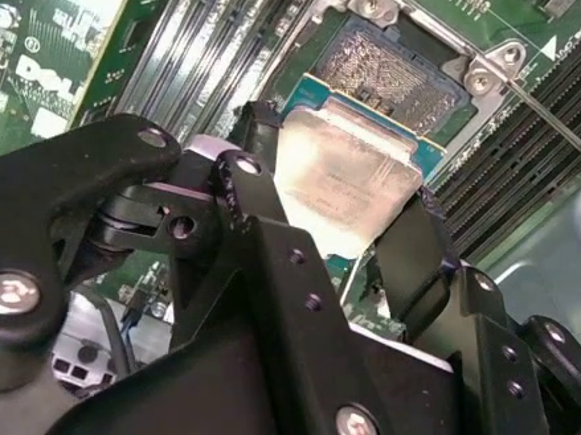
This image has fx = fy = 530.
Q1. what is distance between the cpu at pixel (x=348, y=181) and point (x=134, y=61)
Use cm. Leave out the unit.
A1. 8.5

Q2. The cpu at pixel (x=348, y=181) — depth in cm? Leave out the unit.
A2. 14.4

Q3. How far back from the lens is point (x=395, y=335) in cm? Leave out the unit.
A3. 26.0

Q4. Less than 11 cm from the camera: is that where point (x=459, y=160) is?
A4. no

